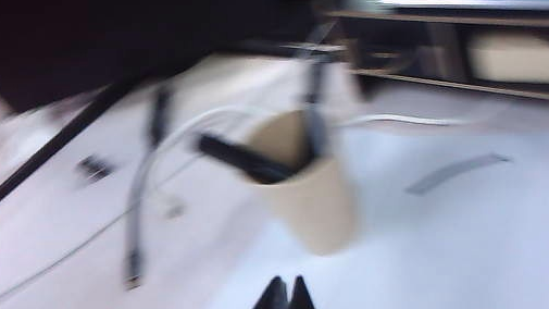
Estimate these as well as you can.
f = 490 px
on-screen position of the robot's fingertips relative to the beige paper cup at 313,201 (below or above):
below
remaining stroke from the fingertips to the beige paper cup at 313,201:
178 millimetres
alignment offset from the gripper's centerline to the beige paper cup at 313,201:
left: 11 millimetres, down: 152 millimetres
